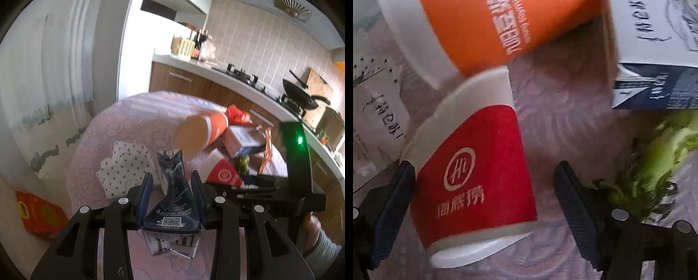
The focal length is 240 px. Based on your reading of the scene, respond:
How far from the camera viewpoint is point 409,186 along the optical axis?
3.93 inches

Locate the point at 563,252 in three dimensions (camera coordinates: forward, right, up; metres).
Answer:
(0.110, 0.021, -0.056)

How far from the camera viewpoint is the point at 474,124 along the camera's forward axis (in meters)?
0.10

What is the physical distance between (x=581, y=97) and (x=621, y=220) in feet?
0.27

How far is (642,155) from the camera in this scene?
0.10 metres

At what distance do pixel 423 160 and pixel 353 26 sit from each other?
105.4 cm

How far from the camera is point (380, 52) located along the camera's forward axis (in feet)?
0.69

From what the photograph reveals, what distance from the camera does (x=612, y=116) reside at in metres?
0.13

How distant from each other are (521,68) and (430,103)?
70mm

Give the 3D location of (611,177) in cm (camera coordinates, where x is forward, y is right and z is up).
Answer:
(11.9, 4.5, -2.0)

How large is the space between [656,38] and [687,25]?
0.02 meters

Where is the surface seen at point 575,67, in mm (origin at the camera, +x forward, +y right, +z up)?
(150, 34, 46)

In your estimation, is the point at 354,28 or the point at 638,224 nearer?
the point at 638,224

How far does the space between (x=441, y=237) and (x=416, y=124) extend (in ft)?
0.32

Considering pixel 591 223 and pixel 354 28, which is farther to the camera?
pixel 354 28

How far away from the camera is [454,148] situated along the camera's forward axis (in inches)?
3.85

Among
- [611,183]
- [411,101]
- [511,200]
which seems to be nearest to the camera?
[511,200]

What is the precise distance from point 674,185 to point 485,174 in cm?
8.9

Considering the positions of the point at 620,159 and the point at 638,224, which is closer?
the point at 638,224

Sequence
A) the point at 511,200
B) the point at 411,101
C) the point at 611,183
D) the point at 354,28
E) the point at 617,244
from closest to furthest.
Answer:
the point at 617,244, the point at 511,200, the point at 611,183, the point at 411,101, the point at 354,28

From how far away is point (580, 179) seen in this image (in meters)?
0.12

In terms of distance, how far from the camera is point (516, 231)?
8.6 cm

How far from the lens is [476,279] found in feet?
0.36
